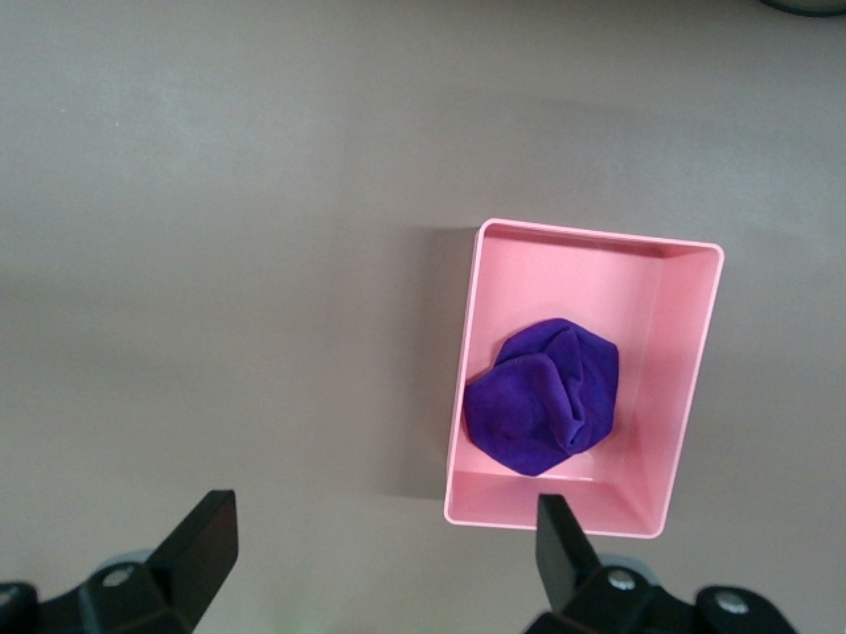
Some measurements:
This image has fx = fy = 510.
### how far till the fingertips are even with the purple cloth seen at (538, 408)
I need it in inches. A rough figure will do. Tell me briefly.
The purple cloth seen at (538, 408) is 16 inches ahead.

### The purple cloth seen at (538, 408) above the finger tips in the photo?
Yes.

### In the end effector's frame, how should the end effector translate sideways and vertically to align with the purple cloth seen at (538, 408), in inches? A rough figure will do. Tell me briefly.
Go 6 inches to the right and 4 inches down.

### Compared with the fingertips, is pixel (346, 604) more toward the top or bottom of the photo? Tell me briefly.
Pixel (346, 604) is nearer the bottom of the photo than the fingertips.

